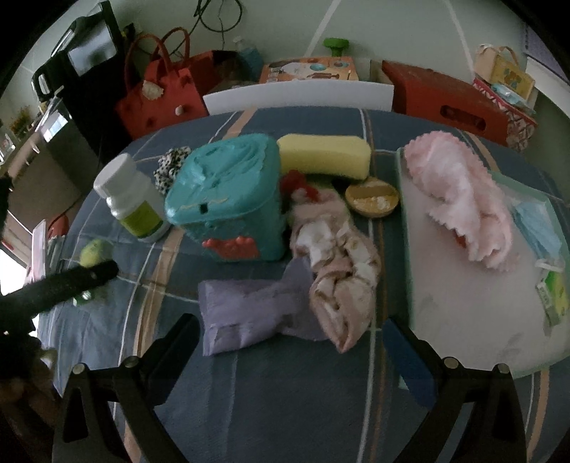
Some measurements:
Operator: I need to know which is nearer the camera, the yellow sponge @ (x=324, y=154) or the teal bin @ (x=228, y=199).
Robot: The teal bin
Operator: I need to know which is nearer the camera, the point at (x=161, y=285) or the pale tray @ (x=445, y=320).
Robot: The pale tray @ (x=445, y=320)
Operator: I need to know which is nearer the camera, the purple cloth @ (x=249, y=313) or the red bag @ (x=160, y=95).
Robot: The purple cloth
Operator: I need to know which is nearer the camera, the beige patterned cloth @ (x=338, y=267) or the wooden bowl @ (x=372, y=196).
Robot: The beige patterned cloth
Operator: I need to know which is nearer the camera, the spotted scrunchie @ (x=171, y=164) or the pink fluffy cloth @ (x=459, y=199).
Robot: The pink fluffy cloth
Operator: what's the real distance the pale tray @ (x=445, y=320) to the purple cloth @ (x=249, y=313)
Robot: About 15.5 centimeters
